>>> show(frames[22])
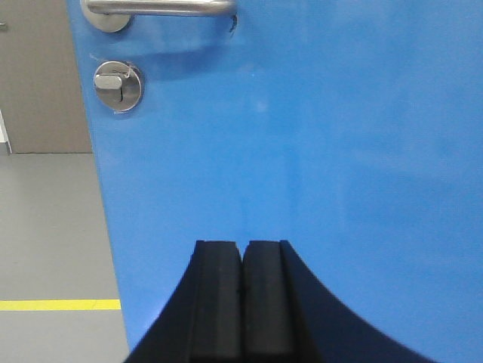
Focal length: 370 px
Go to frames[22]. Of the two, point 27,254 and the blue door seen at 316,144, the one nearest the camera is the blue door seen at 316,144.
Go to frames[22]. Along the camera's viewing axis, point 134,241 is 464 mm out.
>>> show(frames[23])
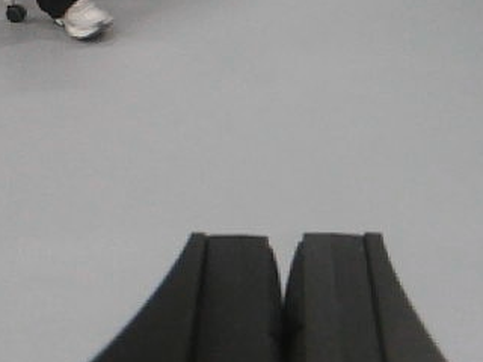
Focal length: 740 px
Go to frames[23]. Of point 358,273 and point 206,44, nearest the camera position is point 358,273.
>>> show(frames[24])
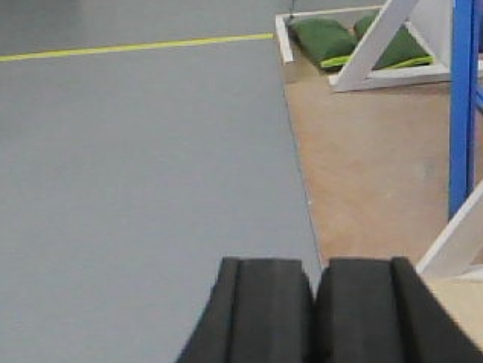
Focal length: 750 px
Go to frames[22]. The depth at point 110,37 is 372 mm.
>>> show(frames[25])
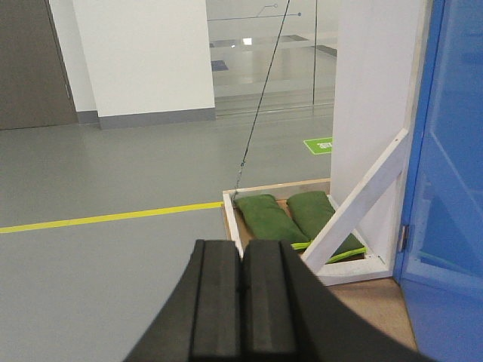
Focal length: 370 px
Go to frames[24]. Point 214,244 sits 1865 mm from the camera.
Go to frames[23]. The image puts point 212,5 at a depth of 2390 mm.
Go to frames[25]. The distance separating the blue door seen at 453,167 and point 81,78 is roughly 3109 mm.
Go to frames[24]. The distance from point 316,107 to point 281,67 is 400 mm.
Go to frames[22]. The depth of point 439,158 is 395 mm.
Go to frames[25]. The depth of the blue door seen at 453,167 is 937 mm.
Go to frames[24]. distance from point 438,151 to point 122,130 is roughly 1026 mm
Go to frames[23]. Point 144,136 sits 1806 mm from the camera.
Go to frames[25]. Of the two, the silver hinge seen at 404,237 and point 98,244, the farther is point 98,244.
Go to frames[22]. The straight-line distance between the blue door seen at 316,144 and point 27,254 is 1879 mm.
